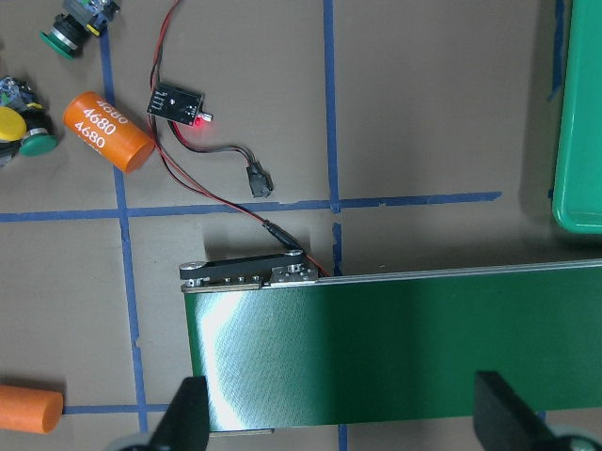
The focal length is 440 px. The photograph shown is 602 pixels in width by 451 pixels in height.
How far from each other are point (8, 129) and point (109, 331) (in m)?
0.24

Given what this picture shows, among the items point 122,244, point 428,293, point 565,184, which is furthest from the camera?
point 122,244

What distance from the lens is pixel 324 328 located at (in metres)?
0.43

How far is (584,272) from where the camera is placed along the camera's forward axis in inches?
16.83

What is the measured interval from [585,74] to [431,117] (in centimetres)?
16.8

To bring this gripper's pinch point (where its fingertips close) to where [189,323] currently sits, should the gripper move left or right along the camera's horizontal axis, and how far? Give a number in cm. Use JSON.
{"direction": "left", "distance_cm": 12.7}

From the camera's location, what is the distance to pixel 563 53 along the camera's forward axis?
18.18 inches

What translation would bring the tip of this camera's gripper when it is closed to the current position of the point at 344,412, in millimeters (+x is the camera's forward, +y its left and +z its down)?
(281, -28, 132)

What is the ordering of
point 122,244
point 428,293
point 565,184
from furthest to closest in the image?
point 122,244, point 565,184, point 428,293

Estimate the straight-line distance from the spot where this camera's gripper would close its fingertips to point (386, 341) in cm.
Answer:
28.7

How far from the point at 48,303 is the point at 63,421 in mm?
153

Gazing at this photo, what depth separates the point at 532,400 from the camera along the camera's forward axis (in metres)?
0.44

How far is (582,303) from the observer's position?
1.410 feet

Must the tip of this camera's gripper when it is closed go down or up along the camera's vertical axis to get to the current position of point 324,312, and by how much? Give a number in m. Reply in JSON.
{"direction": "down", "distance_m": 0.028}

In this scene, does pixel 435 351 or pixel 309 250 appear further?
pixel 309 250

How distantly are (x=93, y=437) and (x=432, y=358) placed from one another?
1.384 feet

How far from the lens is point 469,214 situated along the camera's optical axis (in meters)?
0.49

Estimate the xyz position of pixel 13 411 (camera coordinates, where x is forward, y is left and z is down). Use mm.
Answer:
(493, 332, 213)

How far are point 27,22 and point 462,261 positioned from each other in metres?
0.55

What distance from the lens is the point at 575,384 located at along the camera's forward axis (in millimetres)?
440

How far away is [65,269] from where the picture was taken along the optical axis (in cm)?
50.2

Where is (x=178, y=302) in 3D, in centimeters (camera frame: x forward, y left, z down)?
(50.6, 14.8, 9.0)

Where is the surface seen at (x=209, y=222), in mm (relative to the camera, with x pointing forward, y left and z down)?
(492, 108, -3)

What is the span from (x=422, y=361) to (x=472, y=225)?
6.44 inches

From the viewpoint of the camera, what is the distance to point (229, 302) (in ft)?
1.41

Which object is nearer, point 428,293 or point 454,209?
point 428,293
